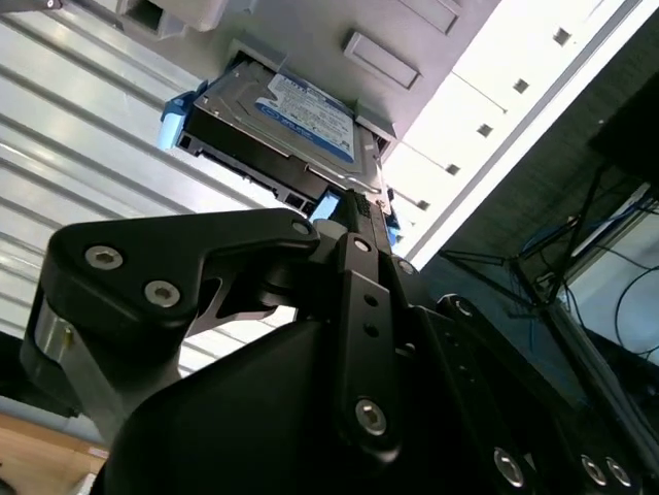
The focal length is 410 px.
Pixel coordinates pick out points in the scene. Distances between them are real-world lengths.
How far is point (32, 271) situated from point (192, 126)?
346mm

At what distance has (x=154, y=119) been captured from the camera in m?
0.326

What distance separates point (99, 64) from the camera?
0.305 metres

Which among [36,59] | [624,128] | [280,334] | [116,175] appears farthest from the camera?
[624,128]

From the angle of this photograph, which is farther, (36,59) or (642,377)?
(642,377)

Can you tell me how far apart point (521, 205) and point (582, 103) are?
1.037 feet

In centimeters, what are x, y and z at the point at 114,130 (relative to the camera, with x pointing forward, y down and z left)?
(33.2, -9.3, 17.5)

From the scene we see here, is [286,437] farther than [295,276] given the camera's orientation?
No

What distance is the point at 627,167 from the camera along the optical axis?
1.128 metres

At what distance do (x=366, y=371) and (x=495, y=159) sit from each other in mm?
309

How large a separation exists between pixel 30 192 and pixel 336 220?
34.0 centimetres

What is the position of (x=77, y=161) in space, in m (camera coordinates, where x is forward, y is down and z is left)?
(0.347, -0.071, 0.215)

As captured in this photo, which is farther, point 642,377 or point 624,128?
point 642,377

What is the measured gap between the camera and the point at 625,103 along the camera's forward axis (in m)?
1.057

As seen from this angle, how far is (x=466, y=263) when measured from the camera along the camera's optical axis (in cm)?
133.0

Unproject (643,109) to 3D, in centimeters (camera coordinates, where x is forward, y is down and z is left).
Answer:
(105.4, -35.1, -82.3)

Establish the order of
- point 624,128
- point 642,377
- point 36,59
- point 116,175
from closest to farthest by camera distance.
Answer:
1. point 36,59
2. point 116,175
3. point 624,128
4. point 642,377

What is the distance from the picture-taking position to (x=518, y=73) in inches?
11.89

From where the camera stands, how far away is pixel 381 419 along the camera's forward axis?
67mm

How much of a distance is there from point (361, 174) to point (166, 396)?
0.528 feet

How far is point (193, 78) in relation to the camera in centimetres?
30.9

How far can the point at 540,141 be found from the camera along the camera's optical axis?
44.46 inches

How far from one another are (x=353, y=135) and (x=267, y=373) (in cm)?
20.2
